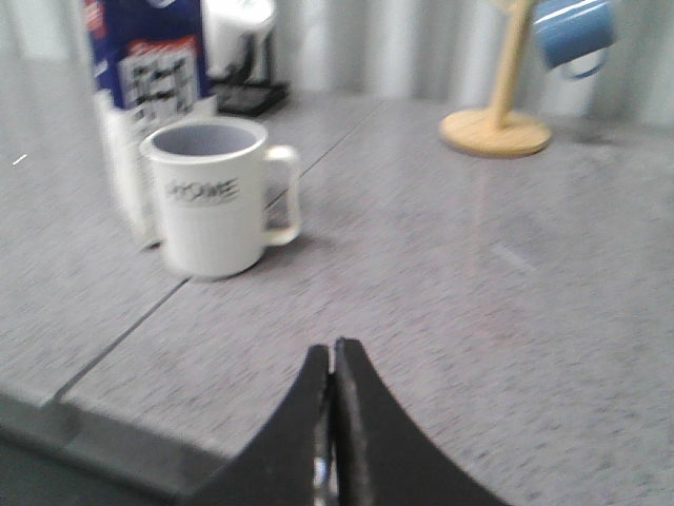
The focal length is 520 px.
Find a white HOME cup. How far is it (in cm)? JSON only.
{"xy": [206, 162], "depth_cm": 33.5}
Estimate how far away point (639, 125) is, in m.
0.67
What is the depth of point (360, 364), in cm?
10.1
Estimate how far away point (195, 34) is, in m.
0.39
